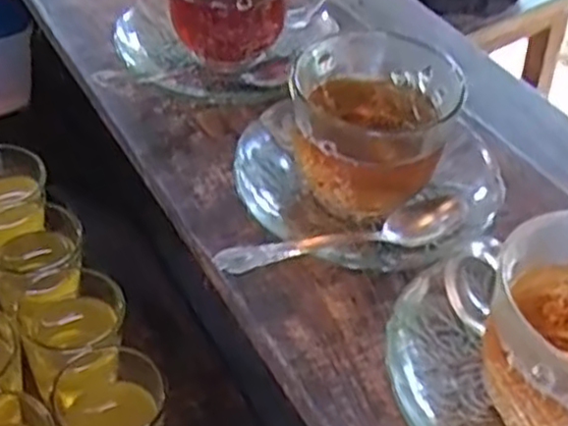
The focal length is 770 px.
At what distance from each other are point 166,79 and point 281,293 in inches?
6.70

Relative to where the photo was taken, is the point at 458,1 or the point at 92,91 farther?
the point at 458,1

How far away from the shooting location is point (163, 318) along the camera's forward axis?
0.55m

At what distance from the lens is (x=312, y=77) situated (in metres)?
0.39

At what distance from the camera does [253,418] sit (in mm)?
485

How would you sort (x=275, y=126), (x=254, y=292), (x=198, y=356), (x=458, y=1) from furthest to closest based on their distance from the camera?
(x=458, y=1) > (x=198, y=356) > (x=275, y=126) > (x=254, y=292)

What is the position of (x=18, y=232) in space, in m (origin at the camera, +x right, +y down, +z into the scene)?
(-0.173, 0.013, 0.493)

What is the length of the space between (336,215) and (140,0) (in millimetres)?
224

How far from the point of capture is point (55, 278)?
45.7cm

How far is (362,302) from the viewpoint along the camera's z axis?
0.36 metres

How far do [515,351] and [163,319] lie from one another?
320 millimetres

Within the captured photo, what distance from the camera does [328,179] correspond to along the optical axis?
1.214 feet

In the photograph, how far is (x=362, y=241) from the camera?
0.38m

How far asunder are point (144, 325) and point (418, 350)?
0.24 m

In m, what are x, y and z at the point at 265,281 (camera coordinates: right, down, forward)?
(-0.009, 0.033, 0.371)

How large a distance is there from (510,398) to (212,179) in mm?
200

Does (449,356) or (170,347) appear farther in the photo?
(170,347)

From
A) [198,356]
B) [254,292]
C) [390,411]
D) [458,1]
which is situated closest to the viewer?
[390,411]

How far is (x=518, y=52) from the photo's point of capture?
130.8 centimetres

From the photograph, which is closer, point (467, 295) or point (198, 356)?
point (467, 295)

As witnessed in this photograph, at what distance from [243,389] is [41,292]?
0.468 feet

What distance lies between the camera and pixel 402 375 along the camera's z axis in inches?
12.63

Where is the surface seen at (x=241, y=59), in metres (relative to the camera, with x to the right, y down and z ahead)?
(-0.027, -0.095, 0.474)
